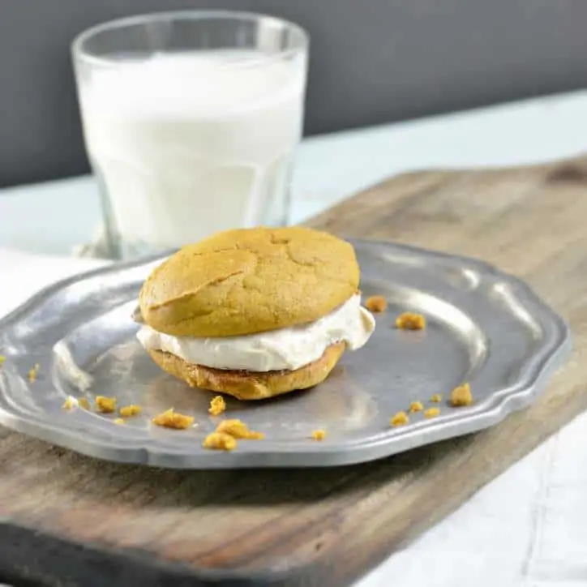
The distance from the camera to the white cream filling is 55.5 cm.
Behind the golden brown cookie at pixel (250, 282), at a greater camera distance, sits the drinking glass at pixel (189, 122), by 14.5 cm.
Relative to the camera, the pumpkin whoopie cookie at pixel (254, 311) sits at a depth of 55.3 cm.
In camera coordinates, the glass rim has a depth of 77.1 cm.
